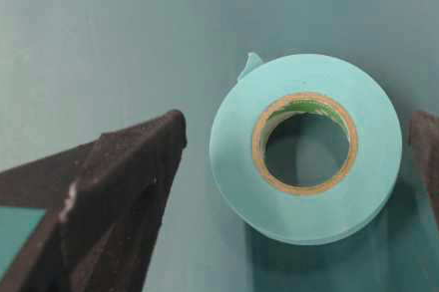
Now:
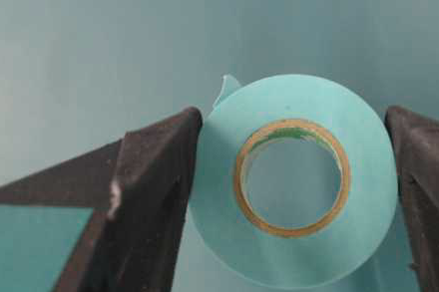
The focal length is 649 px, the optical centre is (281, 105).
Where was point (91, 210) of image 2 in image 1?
on the gripper
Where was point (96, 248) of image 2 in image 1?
on the gripper
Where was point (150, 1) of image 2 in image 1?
out of view
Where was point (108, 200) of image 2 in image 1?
on the gripper
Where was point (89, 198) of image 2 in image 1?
on the gripper
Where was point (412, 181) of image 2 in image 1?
on the gripper
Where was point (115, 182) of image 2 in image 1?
on the gripper
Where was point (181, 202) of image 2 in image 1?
on the gripper
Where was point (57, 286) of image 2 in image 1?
on the gripper
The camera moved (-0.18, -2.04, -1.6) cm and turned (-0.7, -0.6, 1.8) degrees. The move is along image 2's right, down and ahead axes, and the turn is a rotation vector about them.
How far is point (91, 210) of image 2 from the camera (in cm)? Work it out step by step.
Same point in image 1: it moves with the camera, so can't triangulate
Estimated depth ≈ 8.9 cm
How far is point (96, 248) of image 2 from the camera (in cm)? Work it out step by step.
Same point in image 1: it moves with the camera, so can't triangulate
Estimated depth ≈ 8.5 cm
